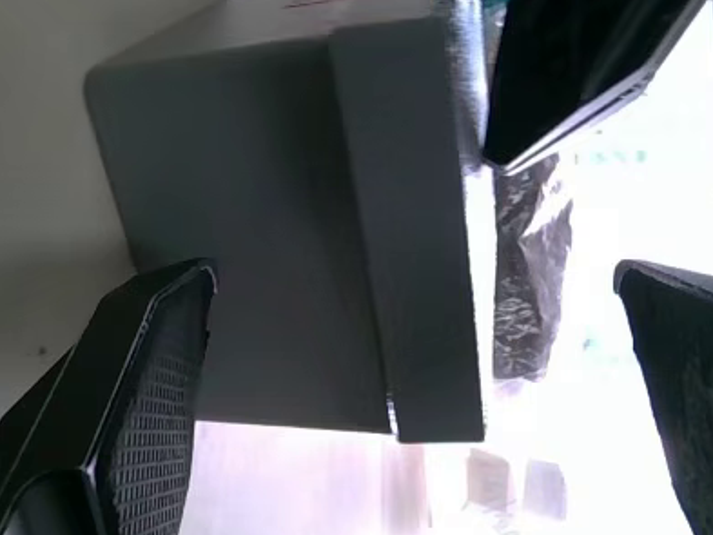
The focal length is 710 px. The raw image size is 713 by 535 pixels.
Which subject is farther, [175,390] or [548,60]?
[548,60]

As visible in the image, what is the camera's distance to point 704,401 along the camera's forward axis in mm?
84

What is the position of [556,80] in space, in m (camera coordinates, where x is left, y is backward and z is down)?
(-0.032, -0.117, -0.031)

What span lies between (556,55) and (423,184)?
43 mm

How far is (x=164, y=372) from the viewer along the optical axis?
3.06 inches

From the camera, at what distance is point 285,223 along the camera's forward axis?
10.3 cm

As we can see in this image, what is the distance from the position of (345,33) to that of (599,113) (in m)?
0.057

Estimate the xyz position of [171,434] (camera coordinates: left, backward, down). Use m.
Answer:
(0.021, -0.080, 0.019)

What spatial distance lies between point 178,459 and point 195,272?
0.025 m

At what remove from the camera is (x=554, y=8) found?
0.379 ft

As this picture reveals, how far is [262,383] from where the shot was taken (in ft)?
0.390

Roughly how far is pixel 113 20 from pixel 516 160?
70 mm

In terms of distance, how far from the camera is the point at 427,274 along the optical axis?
0.098m

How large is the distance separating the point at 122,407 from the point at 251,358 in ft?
0.170

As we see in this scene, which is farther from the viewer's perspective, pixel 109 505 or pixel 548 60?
pixel 548 60

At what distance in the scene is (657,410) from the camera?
97 mm

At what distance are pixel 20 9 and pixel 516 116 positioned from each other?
0.078m

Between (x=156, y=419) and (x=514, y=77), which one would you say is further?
(x=514, y=77)

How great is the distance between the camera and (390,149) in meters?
0.088

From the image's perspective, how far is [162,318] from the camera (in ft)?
0.262

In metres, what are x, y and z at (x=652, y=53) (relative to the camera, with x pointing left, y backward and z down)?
(-0.048, -0.117, -0.035)
